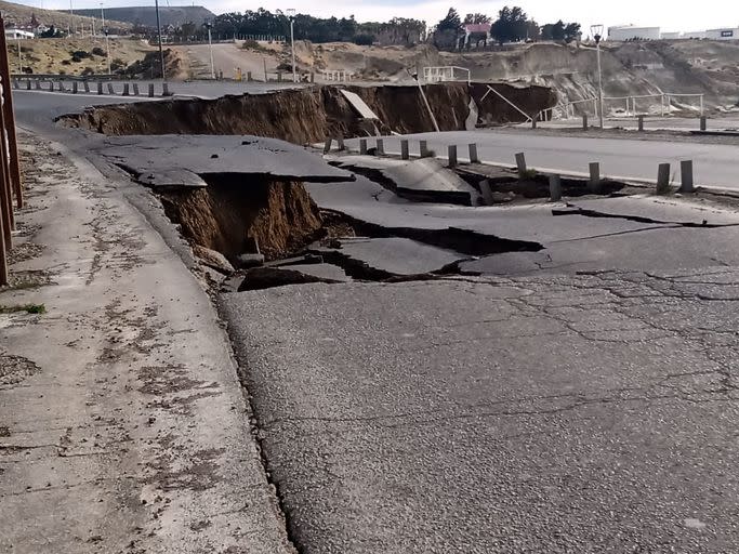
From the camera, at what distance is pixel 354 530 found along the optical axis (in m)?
3.51

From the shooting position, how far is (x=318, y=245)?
13478mm

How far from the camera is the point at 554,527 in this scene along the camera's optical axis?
3.53 m

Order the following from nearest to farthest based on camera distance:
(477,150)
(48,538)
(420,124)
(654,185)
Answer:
(48,538), (654,185), (477,150), (420,124)

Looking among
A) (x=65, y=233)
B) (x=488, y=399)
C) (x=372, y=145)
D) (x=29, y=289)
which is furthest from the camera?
(x=372, y=145)

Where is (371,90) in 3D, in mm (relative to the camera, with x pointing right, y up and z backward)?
(116, 10072, -47096)

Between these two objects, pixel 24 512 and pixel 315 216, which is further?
pixel 315 216

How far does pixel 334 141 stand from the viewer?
3480 cm

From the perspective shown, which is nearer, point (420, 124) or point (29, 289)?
point (29, 289)

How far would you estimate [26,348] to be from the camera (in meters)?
5.66

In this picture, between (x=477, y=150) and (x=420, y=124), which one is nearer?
(x=477, y=150)

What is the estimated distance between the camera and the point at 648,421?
4.63m

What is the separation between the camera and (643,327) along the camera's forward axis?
6372 millimetres

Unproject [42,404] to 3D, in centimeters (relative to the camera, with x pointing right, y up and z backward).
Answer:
(-178, -69, -474)

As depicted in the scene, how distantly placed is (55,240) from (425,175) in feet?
37.0

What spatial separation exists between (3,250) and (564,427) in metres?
4.85

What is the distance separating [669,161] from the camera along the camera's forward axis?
18724 millimetres

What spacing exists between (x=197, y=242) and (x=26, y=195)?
8.58 feet

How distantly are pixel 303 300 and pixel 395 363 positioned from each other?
191cm

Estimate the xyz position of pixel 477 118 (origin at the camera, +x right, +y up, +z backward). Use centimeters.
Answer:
(615, 902, -4971)

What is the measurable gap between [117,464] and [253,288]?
15.0 feet

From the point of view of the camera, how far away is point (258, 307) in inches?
278

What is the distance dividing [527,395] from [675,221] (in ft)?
22.4
